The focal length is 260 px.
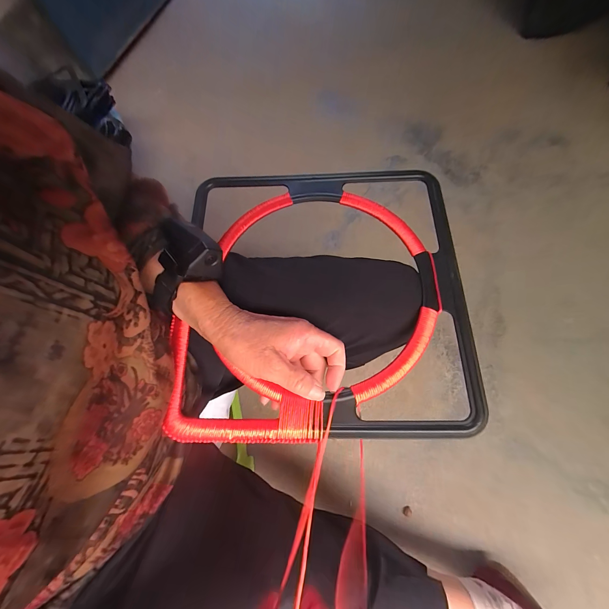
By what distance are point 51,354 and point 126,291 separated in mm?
69

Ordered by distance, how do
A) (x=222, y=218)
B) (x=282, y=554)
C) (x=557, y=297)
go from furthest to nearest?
1. (x=557, y=297)
2. (x=222, y=218)
3. (x=282, y=554)

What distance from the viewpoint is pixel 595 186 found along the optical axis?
0.878 metres

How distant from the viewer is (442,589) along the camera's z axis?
0.457m

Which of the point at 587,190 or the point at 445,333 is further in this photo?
the point at 587,190

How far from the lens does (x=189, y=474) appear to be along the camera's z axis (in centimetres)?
36.3

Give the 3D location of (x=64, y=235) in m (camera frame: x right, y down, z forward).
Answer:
(-0.171, -0.049, 0.185)

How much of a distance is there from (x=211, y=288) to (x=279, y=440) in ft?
0.548

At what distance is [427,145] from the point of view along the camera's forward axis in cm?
106.3

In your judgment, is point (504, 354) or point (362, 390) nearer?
point (362, 390)

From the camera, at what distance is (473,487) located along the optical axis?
2.069 feet

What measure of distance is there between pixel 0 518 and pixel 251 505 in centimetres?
29.9

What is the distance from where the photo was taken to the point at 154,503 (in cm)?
26.2

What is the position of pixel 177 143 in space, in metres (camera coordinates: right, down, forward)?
(-0.747, -0.950, 1.532)

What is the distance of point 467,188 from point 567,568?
1052mm

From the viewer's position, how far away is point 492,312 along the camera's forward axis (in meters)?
0.765

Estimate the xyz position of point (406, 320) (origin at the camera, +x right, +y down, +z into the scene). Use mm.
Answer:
(114, 18, 292)

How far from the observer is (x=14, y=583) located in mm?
150

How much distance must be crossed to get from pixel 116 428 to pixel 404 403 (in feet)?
2.184

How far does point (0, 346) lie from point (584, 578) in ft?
3.466

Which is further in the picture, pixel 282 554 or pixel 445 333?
pixel 445 333

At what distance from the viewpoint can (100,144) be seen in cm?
25.7

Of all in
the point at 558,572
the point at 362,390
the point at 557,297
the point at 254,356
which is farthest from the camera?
the point at 557,297
